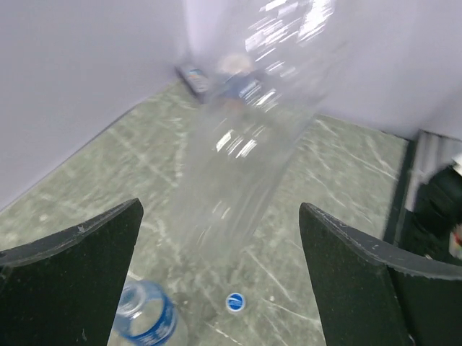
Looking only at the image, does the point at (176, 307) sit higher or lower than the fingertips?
lower

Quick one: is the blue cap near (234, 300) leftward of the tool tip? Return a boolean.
false

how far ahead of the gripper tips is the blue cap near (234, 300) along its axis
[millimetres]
approximately 53 mm

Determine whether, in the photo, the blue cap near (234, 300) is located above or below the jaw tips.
below

